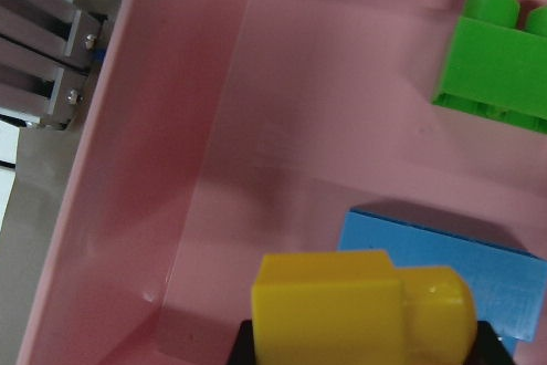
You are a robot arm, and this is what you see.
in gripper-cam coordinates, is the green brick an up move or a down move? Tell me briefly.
In image space, the end effector points at the green brick after moving up.
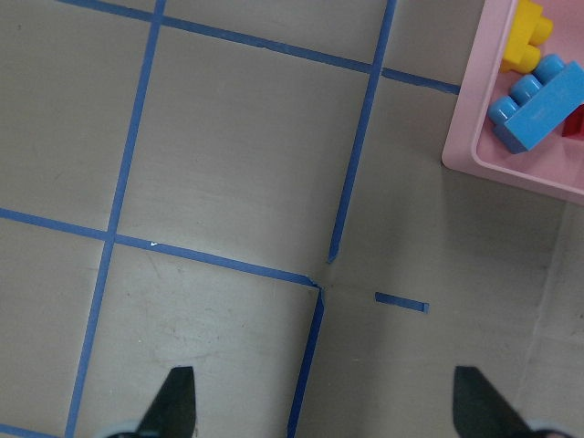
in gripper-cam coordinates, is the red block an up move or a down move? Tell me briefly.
In image space, the end effector points at the red block after moving up.
